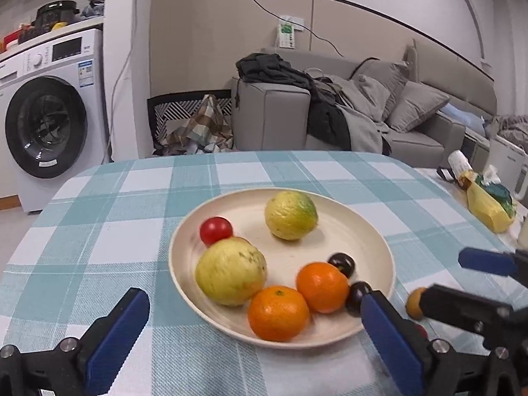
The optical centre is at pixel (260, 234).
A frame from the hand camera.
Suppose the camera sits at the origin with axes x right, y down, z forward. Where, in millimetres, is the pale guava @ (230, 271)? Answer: (-15, 35, 159)
